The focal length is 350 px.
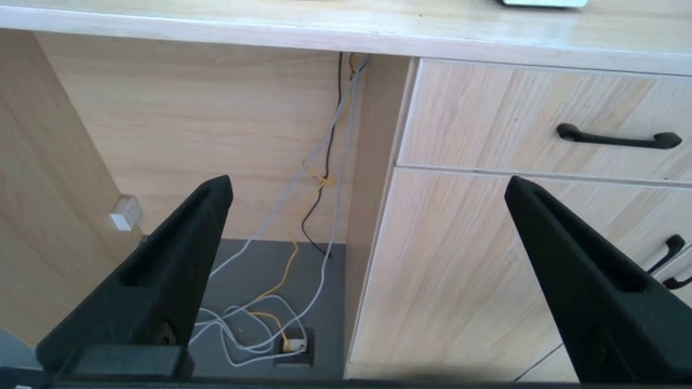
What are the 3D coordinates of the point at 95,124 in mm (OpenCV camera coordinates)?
(-695, -224, 1005)

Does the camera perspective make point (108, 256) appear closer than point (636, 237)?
No

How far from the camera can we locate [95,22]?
29.5 centimetres

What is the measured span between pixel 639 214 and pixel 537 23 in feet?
0.95

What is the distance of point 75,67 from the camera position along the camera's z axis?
88.5 cm

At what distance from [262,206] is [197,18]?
37.76 inches

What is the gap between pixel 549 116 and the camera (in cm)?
36.0

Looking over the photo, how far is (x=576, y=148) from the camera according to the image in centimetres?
39.0

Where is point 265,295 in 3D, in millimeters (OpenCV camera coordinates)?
(-274, 301, 1224)

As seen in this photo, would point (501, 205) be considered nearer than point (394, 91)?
No

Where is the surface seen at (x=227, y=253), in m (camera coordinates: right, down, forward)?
(-0.433, 0.173, 1.319)

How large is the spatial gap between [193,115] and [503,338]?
3.033 ft

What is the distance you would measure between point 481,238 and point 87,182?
1065 millimetres

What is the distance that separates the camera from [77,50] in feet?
2.79

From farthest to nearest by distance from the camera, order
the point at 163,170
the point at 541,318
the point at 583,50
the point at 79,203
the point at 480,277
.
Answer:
the point at 163,170 > the point at 79,203 > the point at 541,318 > the point at 480,277 > the point at 583,50

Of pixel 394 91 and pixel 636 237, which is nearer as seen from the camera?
pixel 394 91

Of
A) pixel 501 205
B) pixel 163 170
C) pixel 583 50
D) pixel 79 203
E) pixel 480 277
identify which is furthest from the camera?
pixel 163 170

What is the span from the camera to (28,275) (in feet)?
2.84

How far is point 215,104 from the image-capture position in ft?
3.10

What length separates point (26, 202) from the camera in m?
0.84

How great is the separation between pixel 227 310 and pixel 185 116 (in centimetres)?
62.0

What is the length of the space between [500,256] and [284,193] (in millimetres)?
777

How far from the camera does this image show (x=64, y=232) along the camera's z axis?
959 millimetres
